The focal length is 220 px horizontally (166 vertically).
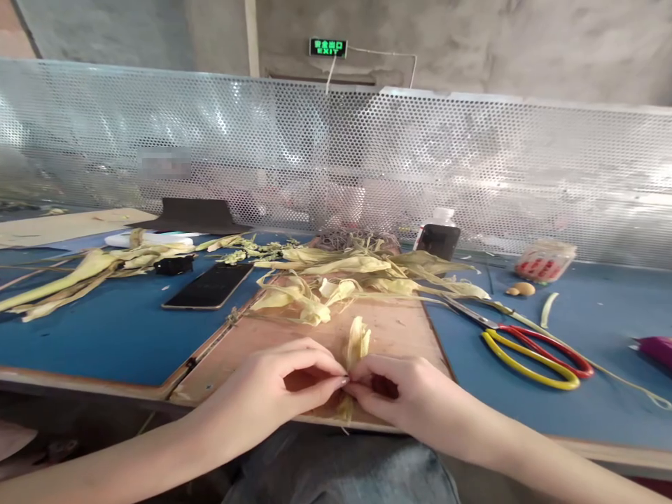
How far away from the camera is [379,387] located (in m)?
0.199

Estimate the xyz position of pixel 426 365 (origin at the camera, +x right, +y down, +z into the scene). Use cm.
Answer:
(7.4, 12.4, 17.6)

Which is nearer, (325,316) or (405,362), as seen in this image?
(405,362)

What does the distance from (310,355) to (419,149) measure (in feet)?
2.150

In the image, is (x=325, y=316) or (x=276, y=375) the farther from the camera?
(x=325, y=316)

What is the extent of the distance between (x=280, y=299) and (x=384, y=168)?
531mm

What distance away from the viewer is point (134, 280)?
0.385m

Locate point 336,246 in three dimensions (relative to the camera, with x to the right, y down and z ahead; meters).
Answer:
(0.002, -0.019, 0.605)

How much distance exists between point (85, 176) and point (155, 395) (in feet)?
3.747

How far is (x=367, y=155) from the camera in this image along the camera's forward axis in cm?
60.5

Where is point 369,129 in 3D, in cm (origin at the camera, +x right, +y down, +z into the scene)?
(8.8, -41.3, 57.2)

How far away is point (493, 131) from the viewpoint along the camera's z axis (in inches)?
20.60

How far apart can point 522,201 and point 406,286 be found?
515 millimetres

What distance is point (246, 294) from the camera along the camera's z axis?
356 millimetres

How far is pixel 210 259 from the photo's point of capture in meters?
0.467

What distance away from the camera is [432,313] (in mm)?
336

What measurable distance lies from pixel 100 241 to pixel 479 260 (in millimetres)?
922

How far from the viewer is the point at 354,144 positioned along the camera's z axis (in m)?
0.597

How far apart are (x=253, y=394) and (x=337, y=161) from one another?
0.661 metres

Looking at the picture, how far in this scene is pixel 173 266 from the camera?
1.306ft
